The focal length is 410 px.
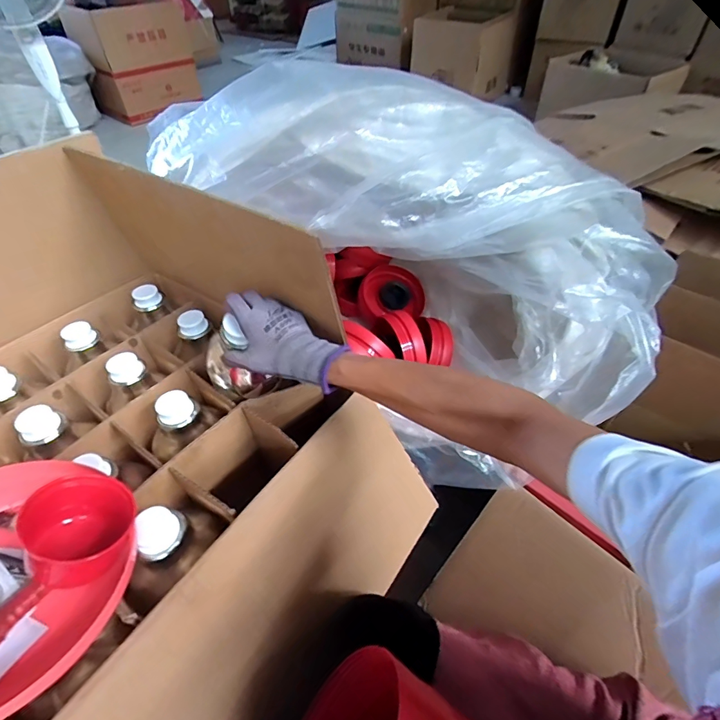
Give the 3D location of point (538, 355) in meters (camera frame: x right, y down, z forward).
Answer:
(0.258, -0.006, 0.598)

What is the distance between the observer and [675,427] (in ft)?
2.390

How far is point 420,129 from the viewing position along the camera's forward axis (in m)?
0.684

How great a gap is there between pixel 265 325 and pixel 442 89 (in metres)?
0.479

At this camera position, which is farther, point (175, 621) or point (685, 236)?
point (685, 236)

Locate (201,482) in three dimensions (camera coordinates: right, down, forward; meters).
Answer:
(-0.202, 0.157, 0.528)

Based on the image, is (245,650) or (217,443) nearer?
(245,650)

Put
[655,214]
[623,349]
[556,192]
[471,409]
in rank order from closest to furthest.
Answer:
[471,409]
[623,349]
[556,192]
[655,214]

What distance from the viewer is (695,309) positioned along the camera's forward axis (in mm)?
727

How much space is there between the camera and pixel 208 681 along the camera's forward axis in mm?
412

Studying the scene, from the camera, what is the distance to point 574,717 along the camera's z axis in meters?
0.389

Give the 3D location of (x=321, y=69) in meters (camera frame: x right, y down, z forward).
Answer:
(-0.058, -0.443, 0.628)

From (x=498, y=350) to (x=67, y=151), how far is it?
0.761m

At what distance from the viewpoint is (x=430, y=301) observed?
84.9 cm

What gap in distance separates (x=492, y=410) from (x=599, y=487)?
0.114 metres

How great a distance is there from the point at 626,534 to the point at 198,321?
0.617 meters

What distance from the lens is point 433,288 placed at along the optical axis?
868 mm

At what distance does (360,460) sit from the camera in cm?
56.8

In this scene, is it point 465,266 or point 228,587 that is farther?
point 465,266

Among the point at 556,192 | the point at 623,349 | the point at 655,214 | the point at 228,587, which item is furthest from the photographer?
the point at 655,214

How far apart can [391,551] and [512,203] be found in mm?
540

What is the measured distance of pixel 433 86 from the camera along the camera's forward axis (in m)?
0.637

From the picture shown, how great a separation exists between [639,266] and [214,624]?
2.500 ft
